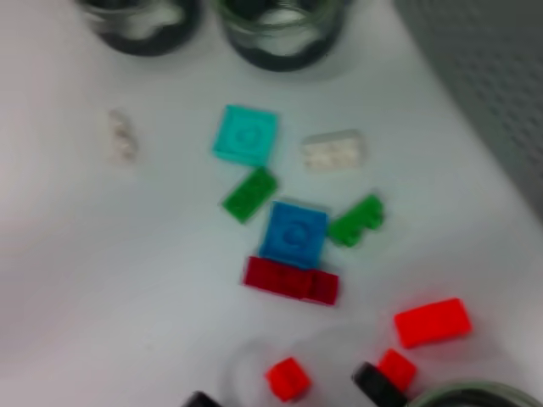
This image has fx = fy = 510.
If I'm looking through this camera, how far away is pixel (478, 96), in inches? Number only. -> 10
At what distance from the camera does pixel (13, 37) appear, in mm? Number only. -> 360
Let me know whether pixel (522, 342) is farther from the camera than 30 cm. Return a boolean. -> false
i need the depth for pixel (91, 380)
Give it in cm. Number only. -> 27
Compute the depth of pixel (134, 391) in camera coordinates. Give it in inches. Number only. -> 11
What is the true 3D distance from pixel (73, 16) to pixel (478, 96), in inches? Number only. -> 11
